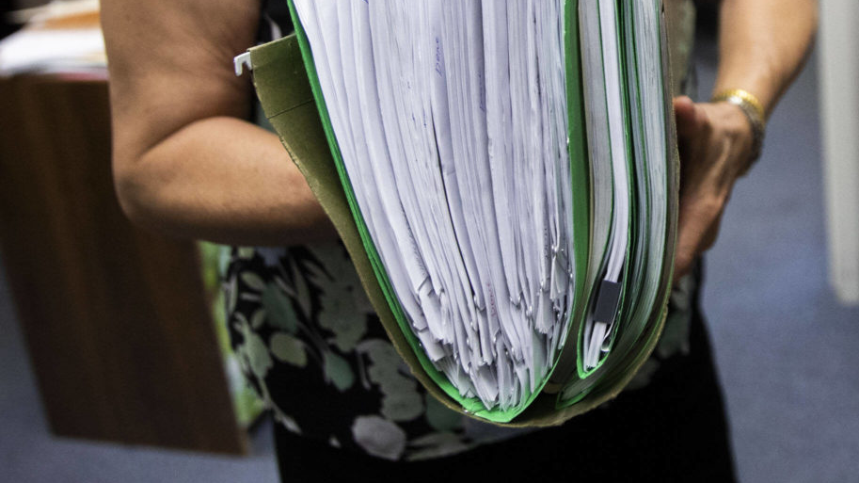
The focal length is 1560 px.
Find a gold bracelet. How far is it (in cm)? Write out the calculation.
Pixel: (751, 115)
Endpoints: (734, 88), (762, 151)
Size in pixels = sqrt((762 - 734)**2 + (151 - 88)**2) = 69 px
Actual size ~ 4.0 cm
Distance from the camera = focal length * actual size / size in pixels = 1560 * 4.0 / 69 = 90.4 cm
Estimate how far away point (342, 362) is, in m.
0.949
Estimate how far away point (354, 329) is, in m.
0.941
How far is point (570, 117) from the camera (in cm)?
68.7
